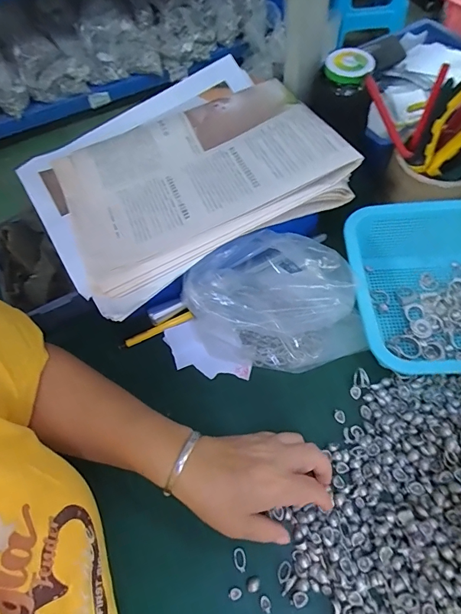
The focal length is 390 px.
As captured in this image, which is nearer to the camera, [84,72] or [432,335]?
[432,335]

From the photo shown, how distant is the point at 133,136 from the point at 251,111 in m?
0.145

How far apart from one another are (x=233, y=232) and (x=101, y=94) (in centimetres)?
239.0

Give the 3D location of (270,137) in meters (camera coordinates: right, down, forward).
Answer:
(0.043, -0.182, 0.423)

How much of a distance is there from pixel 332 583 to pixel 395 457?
0.397 feet

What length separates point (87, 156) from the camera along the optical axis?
46.4 cm

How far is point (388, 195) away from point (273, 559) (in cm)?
39.9

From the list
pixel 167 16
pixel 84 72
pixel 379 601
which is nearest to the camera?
pixel 379 601

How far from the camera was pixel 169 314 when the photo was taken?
461 millimetres

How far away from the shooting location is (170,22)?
196.6 cm

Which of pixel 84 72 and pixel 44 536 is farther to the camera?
pixel 84 72

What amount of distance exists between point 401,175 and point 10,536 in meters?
0.475

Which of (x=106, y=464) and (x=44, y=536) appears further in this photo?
(x=106, y=464)

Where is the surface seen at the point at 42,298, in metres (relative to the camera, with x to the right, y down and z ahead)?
(-0.214, -0.010, 0.449)

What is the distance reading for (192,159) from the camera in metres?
0.445

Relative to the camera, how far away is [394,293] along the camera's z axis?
1.516 feet

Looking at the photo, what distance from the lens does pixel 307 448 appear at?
13.52 inches

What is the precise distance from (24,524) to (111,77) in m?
2.611

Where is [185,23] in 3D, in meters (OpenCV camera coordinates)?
(-0.213, -1.333, 1.853)

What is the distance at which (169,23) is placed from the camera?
197.7 cm

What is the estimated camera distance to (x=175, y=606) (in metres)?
0.381

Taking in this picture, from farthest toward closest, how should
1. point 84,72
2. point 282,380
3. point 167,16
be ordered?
1. point 84,72
2. point 167,16
3. point 282,380

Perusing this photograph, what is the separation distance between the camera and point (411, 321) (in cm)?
43.9
